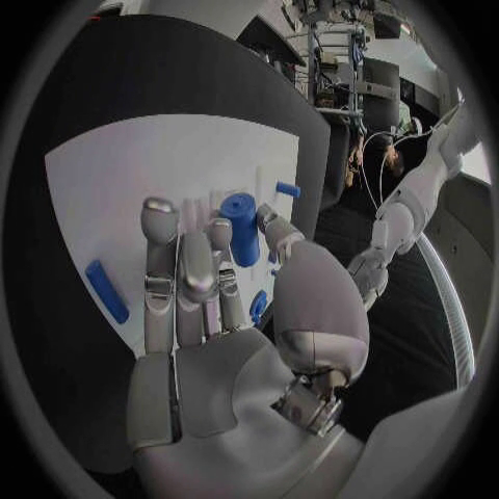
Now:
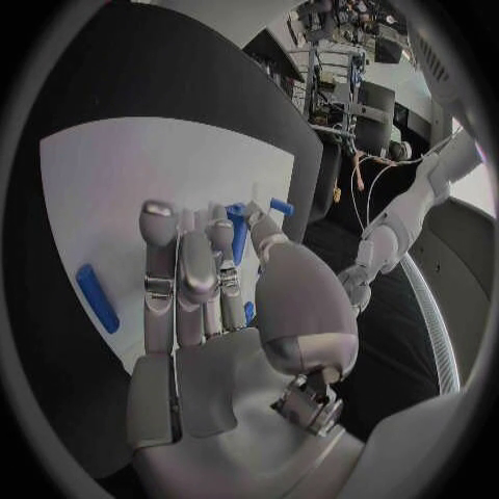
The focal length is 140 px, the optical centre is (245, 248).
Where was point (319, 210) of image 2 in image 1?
[331, 195]
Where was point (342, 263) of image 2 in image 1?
[357, 247]
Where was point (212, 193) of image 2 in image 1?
[215, 182]
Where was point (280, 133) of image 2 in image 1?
[282, 116]
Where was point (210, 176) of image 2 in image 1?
[211, 165]
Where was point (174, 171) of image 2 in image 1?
[174, 164]
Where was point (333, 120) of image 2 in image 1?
[339, 101]
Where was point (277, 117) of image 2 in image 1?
[277, 101]
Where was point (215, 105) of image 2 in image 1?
[211, 95]
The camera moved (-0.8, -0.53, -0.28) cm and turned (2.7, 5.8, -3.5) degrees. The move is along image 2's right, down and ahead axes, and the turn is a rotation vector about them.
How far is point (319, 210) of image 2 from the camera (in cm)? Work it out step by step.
In image 1: (331, 195)
Lens distortion: too large to triangulate
Depth ~ 139.2 cm
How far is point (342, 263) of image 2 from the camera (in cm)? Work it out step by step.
In image 1: (357, 247)
Lens distortion: too large to triangulate
Depth ~ 157.7 cm
